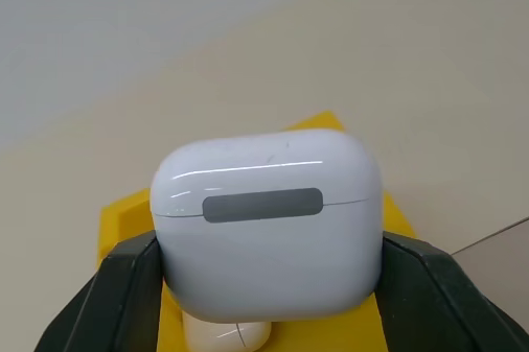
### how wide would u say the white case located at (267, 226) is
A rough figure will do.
My estimate is 2 inches.

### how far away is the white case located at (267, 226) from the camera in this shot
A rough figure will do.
Approximately 3 inches.

